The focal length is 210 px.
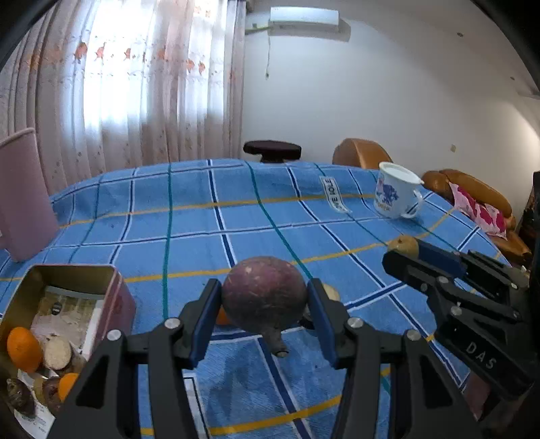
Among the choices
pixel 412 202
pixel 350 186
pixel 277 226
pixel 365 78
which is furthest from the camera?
pixel 365 78

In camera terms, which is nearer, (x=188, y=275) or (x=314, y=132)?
(x=188, y=275)

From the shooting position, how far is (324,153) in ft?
7.426

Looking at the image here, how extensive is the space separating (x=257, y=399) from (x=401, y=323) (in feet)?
0.513

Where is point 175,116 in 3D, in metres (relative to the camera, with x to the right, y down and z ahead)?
(-0.631, -0.817, 1.212)

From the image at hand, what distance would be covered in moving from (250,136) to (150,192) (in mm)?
2290

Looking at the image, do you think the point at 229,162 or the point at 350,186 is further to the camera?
the point at 350,186

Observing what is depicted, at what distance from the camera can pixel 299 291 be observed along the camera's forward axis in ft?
0.349

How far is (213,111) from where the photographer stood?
1.729 metres

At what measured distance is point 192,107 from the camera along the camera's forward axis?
4.563 ft

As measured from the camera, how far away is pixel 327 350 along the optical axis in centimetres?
7.2

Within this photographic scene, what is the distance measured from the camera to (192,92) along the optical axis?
1318 mm

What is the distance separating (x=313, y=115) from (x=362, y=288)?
2384mm

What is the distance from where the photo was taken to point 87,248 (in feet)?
0.721

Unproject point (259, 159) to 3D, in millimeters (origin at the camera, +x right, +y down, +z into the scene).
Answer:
(-48, -802, 2227)

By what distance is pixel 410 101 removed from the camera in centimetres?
163.3

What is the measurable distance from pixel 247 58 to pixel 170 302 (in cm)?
270.2
